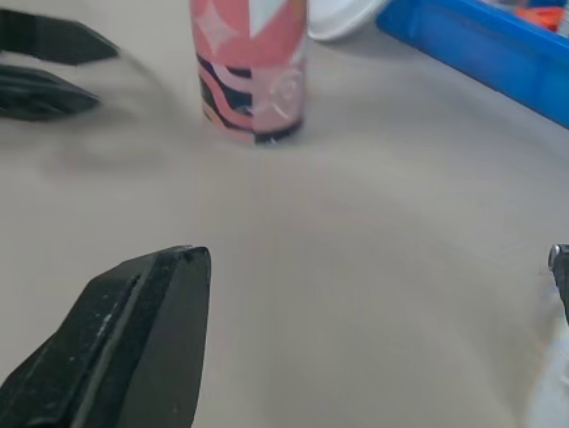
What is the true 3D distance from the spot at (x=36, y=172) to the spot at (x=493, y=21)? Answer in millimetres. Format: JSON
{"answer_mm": 315}
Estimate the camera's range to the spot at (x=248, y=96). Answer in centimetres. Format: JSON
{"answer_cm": 30.7}
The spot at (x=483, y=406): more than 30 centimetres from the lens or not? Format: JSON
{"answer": false}
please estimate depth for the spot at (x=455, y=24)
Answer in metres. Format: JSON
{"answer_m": 0.388}
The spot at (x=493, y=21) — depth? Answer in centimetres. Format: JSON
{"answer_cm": 35.8}
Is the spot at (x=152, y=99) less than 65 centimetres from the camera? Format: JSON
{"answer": true}
